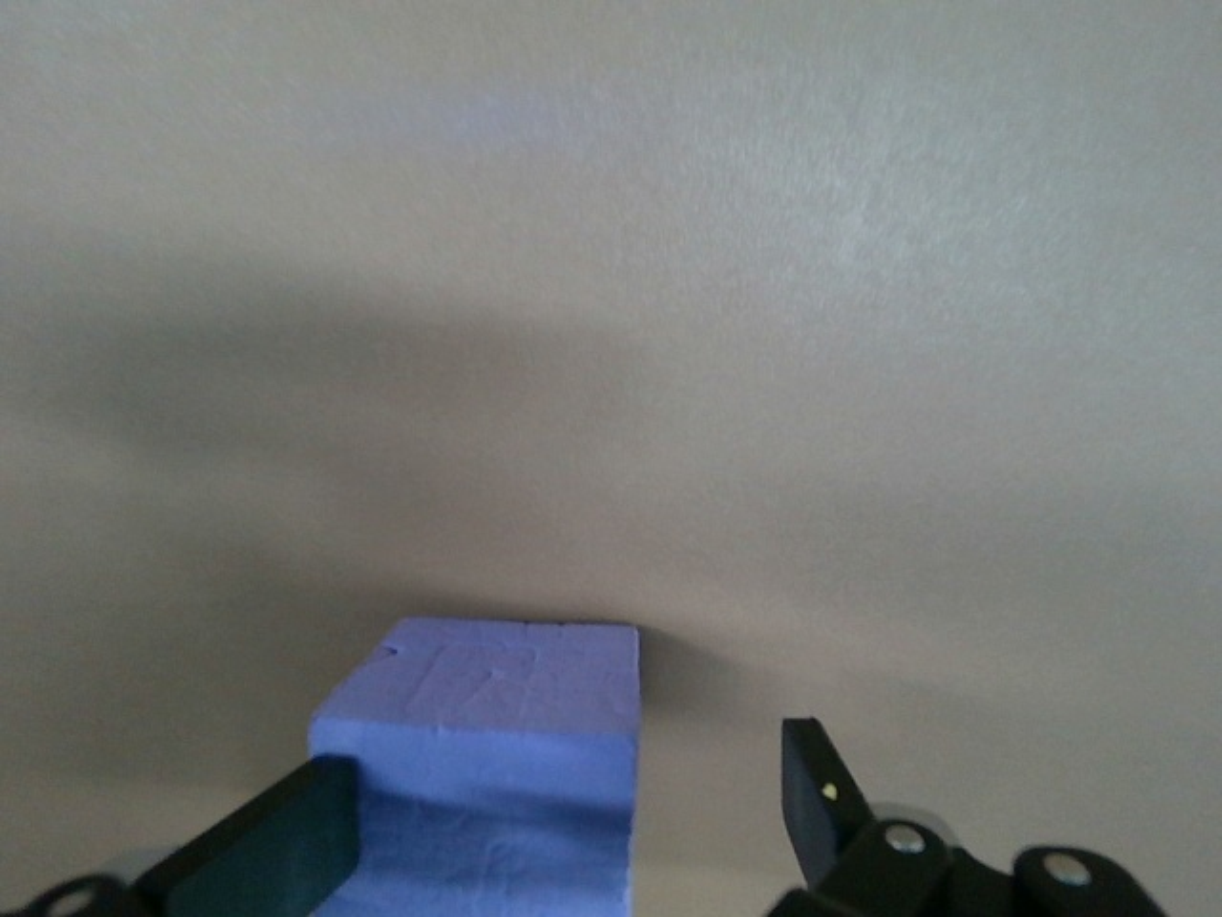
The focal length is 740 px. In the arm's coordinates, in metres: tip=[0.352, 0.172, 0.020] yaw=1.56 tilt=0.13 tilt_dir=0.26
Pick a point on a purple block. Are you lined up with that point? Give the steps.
Purple block: at (491, 755)
Going straight down, the gripper lands at: (566, 730)
Error right in the picture: about -0.013 m
Error up in the picture: about 0.013 m, ignoring height (the point only appears below the landing spot because of the viewpoint)
Picture right, in the arm's axes = (cos(yaw), sin(yaw)) = (cos(1.56), sin(1.56)) = (0.011, 1.000)
Picture up, in the arm's axes = (-sin(yaw), cos(yaw)) = (-1.000, 0.011)
Move = error right * picture right + error up * picture up = -0.013 * (0.011, 1.000) + 0.013 * (-1.000, 0.011) = (-0.013, -0.013) m
Goal = tip + move = (0.352, 0.172) + (-0.013, -0.013) = (0.339, 0.159) m
Length of the move = sqrt((-0.013)^2 + (-0.013)^2) = 0.018 m
Lined up (within 0.02 m)? 0.018 < 0.02, so yes
